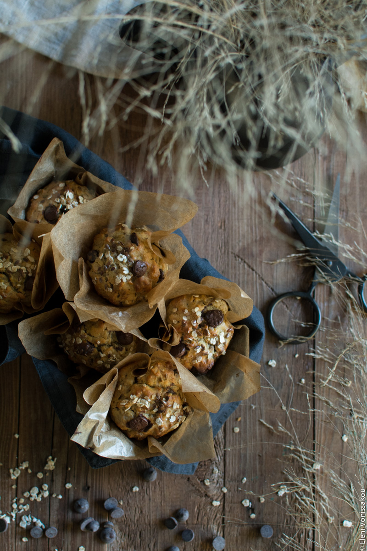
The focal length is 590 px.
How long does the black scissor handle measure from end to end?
98mm

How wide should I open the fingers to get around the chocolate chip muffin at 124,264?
62mm

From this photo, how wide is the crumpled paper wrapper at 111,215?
121mm

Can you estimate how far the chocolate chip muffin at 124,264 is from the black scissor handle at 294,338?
209mm

